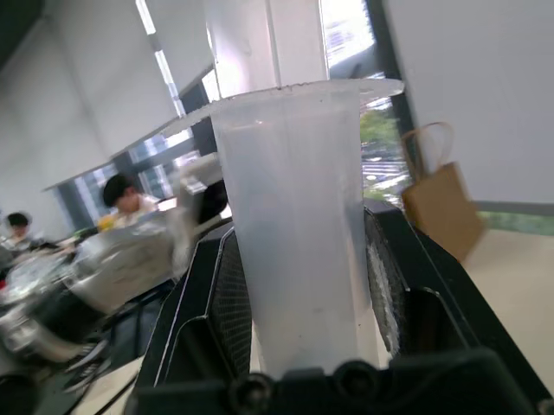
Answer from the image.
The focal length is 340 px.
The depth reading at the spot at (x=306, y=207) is 78mm.
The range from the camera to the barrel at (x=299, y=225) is 79mm.
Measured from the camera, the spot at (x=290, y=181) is 77mm away.
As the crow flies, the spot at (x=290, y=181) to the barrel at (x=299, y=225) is 11mm.
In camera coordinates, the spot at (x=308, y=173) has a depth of 76mm.
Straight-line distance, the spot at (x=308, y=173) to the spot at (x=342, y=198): 11mm.
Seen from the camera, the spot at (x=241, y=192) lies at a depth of 80mm.
